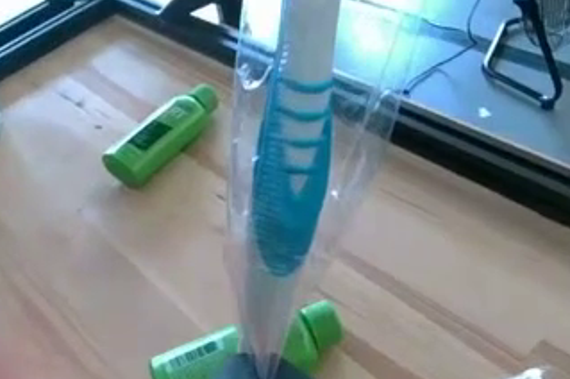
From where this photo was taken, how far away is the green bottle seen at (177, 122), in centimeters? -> The camera is 42.1 cm from the green bottle seen at (177, 122).
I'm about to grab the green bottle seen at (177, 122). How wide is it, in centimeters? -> Something like 3.5 cm.
